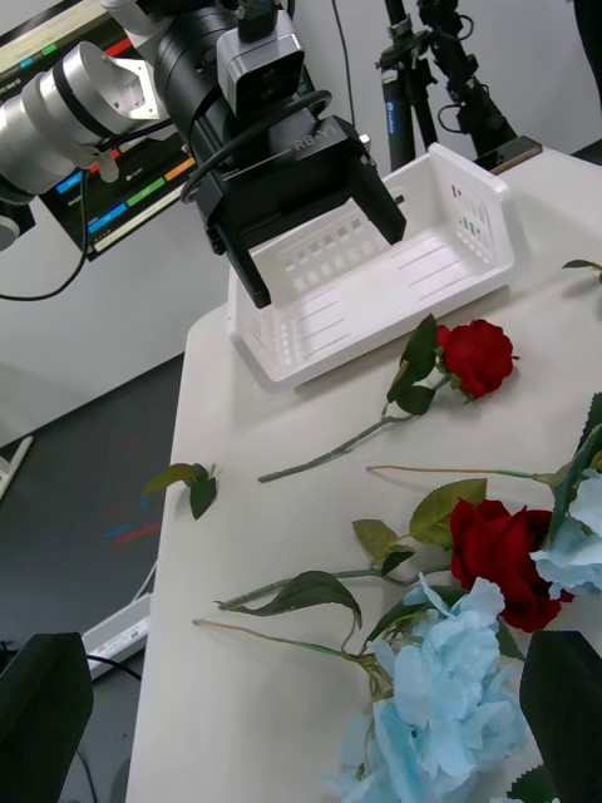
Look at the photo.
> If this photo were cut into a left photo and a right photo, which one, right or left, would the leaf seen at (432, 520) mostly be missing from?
left
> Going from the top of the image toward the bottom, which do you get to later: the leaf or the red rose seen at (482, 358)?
the leaf
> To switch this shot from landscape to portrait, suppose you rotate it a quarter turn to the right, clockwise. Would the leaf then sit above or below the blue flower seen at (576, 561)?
above
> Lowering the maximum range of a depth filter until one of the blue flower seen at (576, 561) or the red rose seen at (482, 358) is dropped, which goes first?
the red rose
